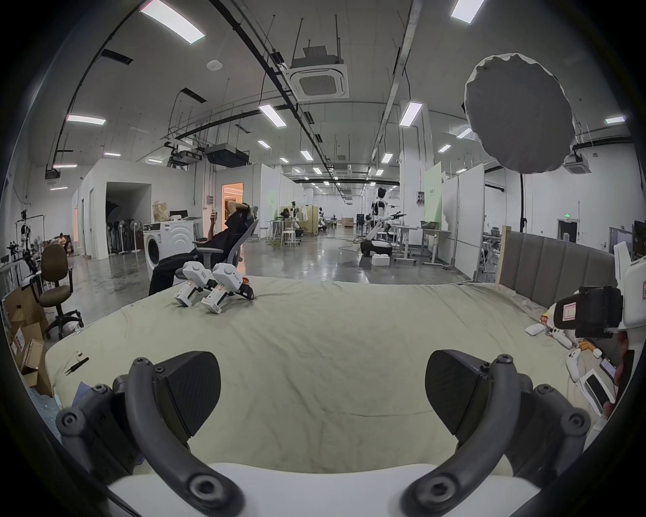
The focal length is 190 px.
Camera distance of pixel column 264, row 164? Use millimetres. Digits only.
6819
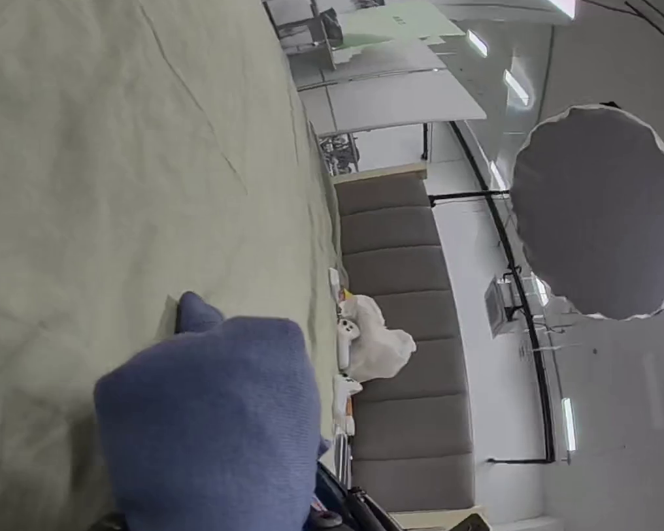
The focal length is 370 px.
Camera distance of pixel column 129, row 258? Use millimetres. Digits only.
117
